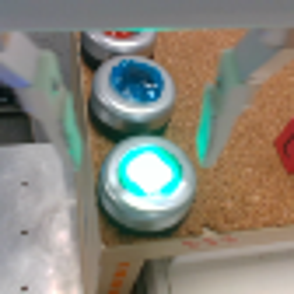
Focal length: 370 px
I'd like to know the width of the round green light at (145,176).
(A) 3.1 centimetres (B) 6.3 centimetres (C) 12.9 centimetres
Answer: B
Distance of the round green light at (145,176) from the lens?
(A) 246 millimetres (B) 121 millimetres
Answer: A
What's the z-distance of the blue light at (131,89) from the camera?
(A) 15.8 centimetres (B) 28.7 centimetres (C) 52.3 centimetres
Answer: B
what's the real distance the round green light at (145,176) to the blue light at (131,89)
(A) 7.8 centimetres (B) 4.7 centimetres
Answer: A
